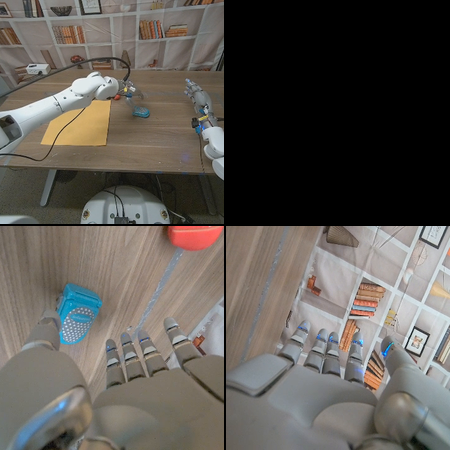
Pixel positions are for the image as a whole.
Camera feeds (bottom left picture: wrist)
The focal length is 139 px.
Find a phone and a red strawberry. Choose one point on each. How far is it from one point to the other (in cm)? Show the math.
Phone: at (77, 322), depth ≈ 18.8 cm
Red strawberry: at (194, 235), depth ≈ 15.8 cm
Gap in the image plane ≈ 16.5 cm
Depth gap = 18.8 - 15.8 = 3.0 cm
Straight-line distance = sqrt(gap in the image plane^2 + depth gap^2) = sqrt(16.5^2 + 3.0^2) = 16.8 cm
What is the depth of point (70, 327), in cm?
19.0
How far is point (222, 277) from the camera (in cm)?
30.9
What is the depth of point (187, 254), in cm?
22.4
